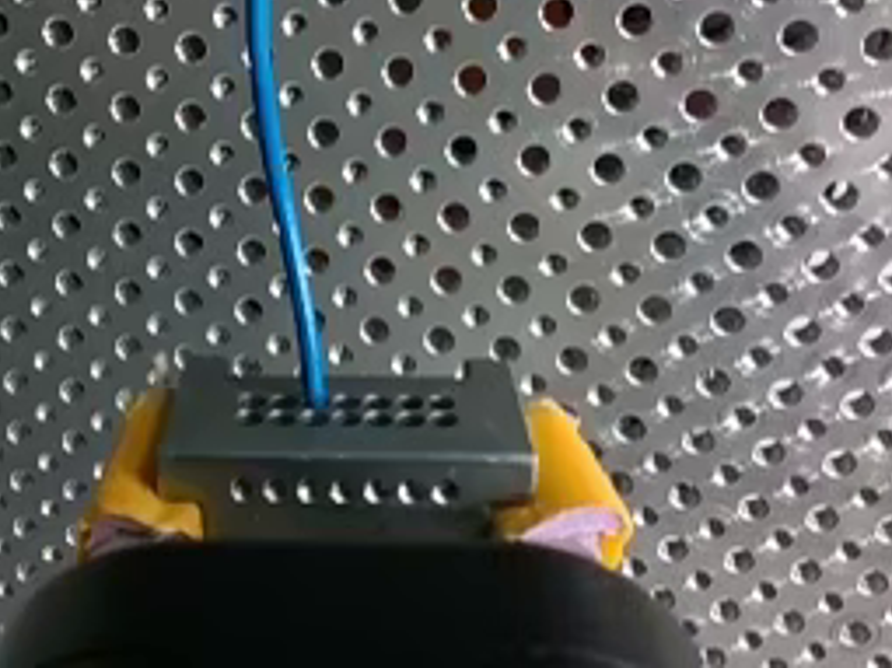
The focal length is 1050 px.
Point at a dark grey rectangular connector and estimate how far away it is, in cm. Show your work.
Pixel: (393, 466)
Edges: (162, 447), (529, 451)
Apparent size = √((529 - 162)² + (451 - 447)²) = 367 px
Physical size ≈ 3.9 cm
Distance = focal length × physical size / apparent size = 1050 × 3.9 / 367 = 11.2 cm
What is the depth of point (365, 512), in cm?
11.4
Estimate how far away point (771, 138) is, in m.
0.28
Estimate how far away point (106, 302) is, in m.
0.34
